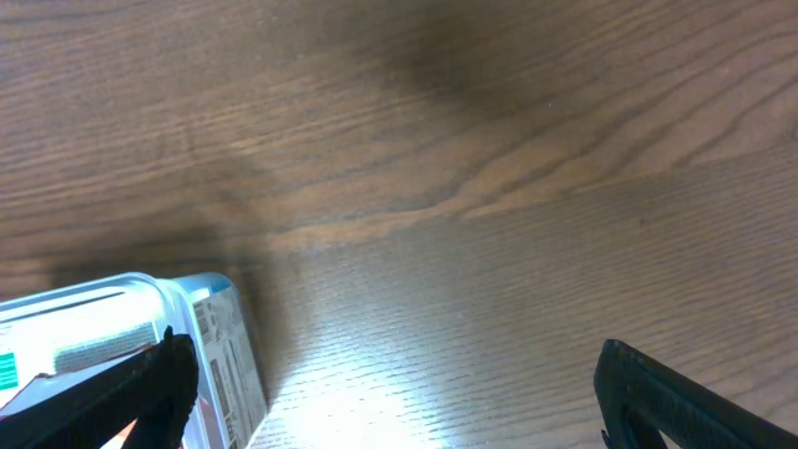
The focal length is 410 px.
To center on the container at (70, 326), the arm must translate left.
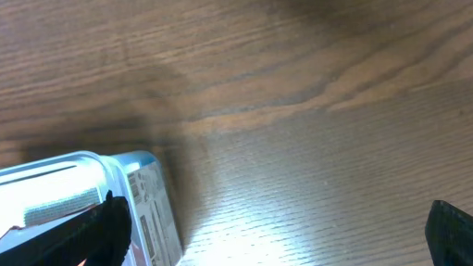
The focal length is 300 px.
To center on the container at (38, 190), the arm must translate left.
